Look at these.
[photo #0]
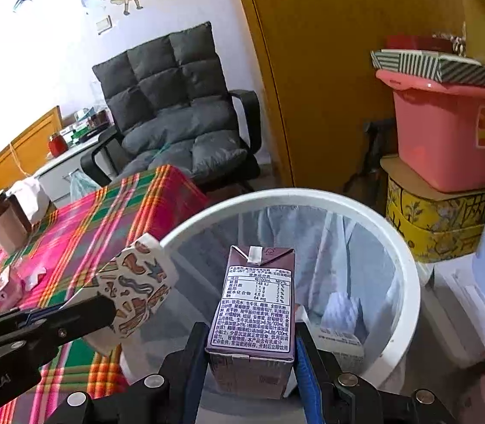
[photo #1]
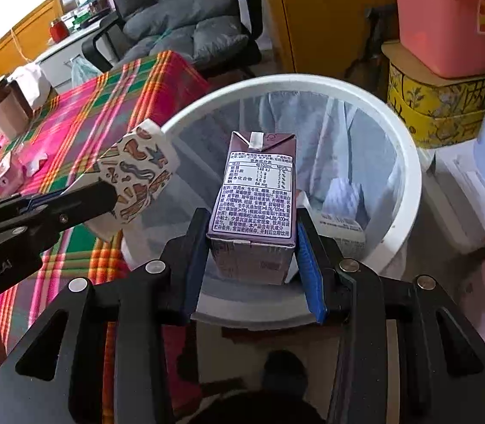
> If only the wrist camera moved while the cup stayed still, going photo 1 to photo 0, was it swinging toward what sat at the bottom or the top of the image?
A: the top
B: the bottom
A
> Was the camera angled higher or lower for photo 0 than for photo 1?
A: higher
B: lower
A
